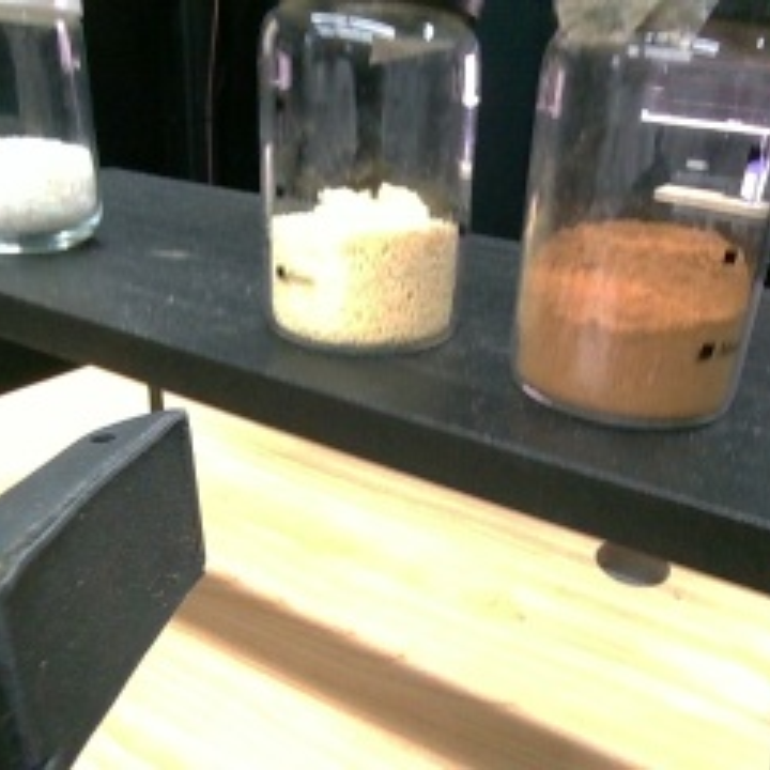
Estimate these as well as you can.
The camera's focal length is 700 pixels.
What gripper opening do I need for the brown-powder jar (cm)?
5.1
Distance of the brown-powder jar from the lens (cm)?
15.0
